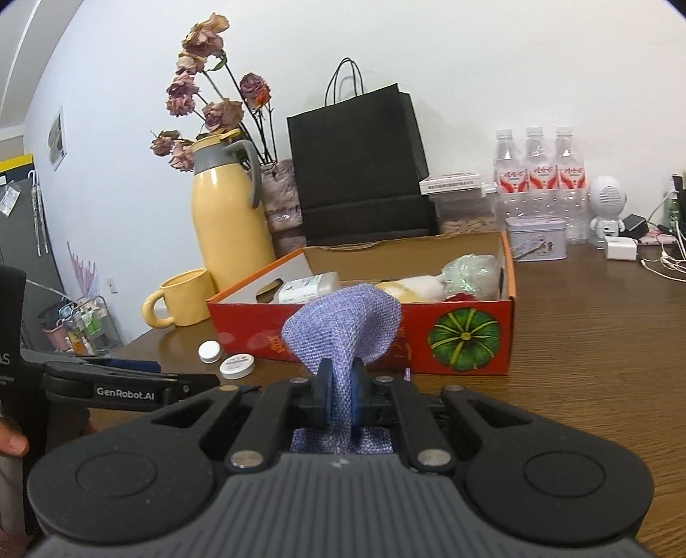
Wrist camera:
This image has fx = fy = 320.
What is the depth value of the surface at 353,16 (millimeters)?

Approximately 515 mm.

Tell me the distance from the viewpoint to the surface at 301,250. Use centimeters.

It's 53.1 cm away.

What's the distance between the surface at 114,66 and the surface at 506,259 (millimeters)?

~1580 mm

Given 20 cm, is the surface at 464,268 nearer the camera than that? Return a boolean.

false

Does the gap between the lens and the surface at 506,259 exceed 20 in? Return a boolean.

false

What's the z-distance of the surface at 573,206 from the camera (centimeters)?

Roughly 46.1 cm from the viewpoint.

